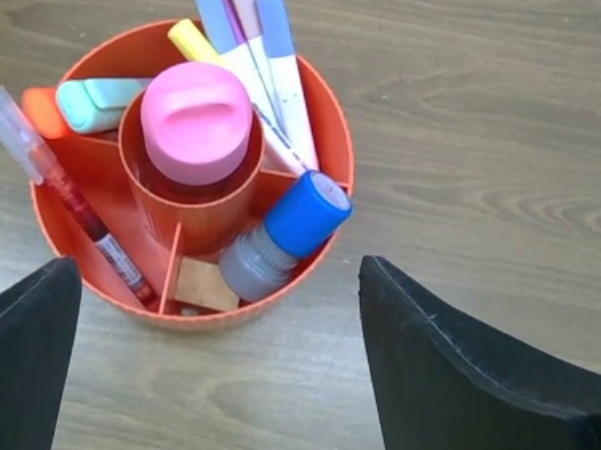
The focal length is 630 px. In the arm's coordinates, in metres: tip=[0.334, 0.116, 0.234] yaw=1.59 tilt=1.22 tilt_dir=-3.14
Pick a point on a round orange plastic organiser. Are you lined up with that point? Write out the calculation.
Round orange plastic organiser: pixel (139, 51)
Spot straight below the gripper: (215, 357)
Error right in the image ≈ -0.038 m
Error up in the image ≈ 0.142 m
Image right, in the arm's axes = (cos(yaw), sin(yaw)) = (cos(1.59), sin(1.59)) = (-0.019, 1.000)
Image up, in the arm's axes = (-sin(yaw), cos(yaw)) = (-1.000, -0.019)
Move = error right · image right + error up · image up = -0.038 · (-0.019, 1.000) + 0.142 · (-1.000, -0.019) = (-0.141, -0.041) m
New position = tip + move = (0.334, 0.116) + (-0.141, -0.041) = (0.193, 0.075) m
Distance to move = √((-0.141)² + (-0.041)²) = 0.147 m
Lined up (within 0.02 m)? 0.147 ≥ 0.02, so no
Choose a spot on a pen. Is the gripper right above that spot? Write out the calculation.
Pen: pixel (278, 43)
Spot straight below the gripper: (215, 357)
Error right in the image ≈ 0.030 m
Error up in the image ≈ 0.133 m
Image right, in the arm's axes = (cos(yaw), sin(yaw)) = (cos(1.59), sin(1.59)) = (-0.019, 1.000)
Image up, in the arm's axes = (-sin(yaw), cos(yaw)) = (-1.000, -0.019)
Move = error right · image right + error up · image up = 0.030 · (-0.019, 1.000) + 0.133 · (-1.000, -0.019) = (-0.134, 0.027) m
New position = tip + move = (0.334, 0.116) + (-0.134, 0.027) = (0.200, 0.143) m
Distance to move = √((-0.134)² + 0.027²) = 0.137 m
Lined up (within 0.02 m)? 0.137 ≥ 0.02, so no
